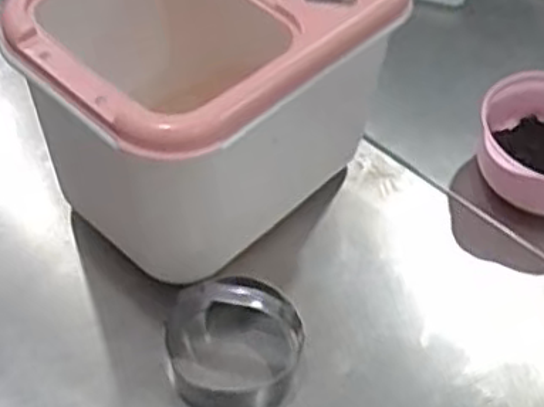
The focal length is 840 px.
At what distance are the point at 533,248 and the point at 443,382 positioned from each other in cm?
17.0

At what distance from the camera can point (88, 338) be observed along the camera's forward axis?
683 mm

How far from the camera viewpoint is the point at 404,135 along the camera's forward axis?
0.846 metres

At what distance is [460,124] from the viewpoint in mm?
843

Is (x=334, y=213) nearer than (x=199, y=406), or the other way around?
(x=199, y=406)

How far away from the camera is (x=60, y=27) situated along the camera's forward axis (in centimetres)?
66.5

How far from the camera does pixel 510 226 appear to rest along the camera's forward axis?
0.782m

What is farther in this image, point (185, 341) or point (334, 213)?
point (334, 213)

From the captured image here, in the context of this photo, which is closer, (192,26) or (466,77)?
(192,26)

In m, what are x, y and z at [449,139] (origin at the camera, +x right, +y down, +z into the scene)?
(0.177, -0.064, 0.833)

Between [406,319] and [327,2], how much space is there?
27.3 cm

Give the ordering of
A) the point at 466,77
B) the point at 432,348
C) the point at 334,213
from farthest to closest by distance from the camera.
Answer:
the point at 466,77 → the point at 334,213 → the point at 432,348

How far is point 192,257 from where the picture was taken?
69.1 cm

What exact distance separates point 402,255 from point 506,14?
368 mm

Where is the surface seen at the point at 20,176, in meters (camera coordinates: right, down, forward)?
(-0.228, -0.025, 0.778)

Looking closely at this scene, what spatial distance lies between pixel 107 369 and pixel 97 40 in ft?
0.871

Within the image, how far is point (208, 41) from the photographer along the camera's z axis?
74.1 centimetres

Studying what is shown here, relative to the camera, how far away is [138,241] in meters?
0.675

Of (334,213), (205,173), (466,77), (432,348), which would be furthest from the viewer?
(466,77)

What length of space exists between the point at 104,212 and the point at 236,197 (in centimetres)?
10.2

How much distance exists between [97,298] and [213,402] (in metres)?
0.135

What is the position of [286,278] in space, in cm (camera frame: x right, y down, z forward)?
(1.3, 6.5, 73.5)

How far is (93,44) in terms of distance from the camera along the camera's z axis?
70.2 cm
